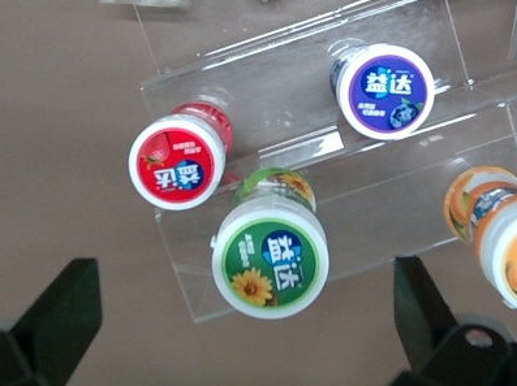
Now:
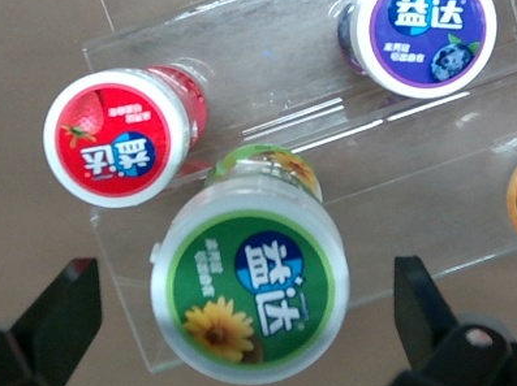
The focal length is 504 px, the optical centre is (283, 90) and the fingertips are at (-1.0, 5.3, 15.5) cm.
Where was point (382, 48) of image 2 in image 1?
[356, 106]
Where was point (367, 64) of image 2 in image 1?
[347, 117]
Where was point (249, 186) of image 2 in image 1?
[268, 203]
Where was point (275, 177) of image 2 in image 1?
[283, 195]
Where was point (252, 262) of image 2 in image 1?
[272, 248]
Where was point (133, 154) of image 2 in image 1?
[189, 174]
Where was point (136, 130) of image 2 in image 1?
[191, 159]
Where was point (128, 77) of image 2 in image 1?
[185, 123]
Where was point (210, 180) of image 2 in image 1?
[240, 193]
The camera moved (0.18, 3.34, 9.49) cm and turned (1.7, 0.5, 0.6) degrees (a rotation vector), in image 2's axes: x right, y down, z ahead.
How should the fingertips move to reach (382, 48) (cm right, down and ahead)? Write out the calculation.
Same point in image 1: (356, 106)
Lens distortion: small
Corrected for the turn = (356, 106) rotated by (-1.7, -0.5, -0.6) degrees = (352, 120)
Shift in y = 120 - 48 = 72 px
Pixels from centre = 120 - 90 = 30 px
Depth = (focal length * move down - pixels from centre * move ahead) / shift = (504 * 3.34 - 30 * 9.49) / 72 = (1683.36 - 284.7) / 72 = 1398.66 / 72 = 19.4 cm
Right of the camera = (x - centre x) * depth / focal length = (382 - 283) * 19.4 / 504 = 3.8 cm
Down from the camera = (y - centre y) * depth / focal length = (48 - 90) * 19.4 / 504 = -1.6 cm
Offset = (right, down, depth) - fingertips = (3.8, -1.6, 19.4) - (-1.0, 5.3, 15.5) = (4.8, -6.9, 3.9) cm
Between the fingers? no
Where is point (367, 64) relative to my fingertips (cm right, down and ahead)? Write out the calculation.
Same point in image 1: (347, 117)
Lens distortion: small
Corrected for the turn = (347, 117) rotated by (-1.7, -0.5, -0.6) degrees = (343, 131)
Shift in y = 131 - 64 = 67 px
Pixels from centre = 131 - 90 = 41 px
Depth = (focal length * move down - pixels from centre * move ahead) / shift = (504 * 3.34 - 41 * 9.49) / 67 = (1683.36 - 389.09) / 67 = 1294.27 / 67 = 19.3 cm
Right of the camera = (x - centre x) * depth / focal length = (367 - 283) * 19.3 / 504 = 3.2 cm
Down from the camera = (y - centre y) * depth / focal length = (64 - 90) * 19.3 / 504 = -1.0 cm
Offset = (right, down, depth) - fingertips = (3.2, -1.0, 19.3) - (-1.0, 5.3, 15.5) = (4.2, -6.3, 3.8) cm
Between the fingers? no
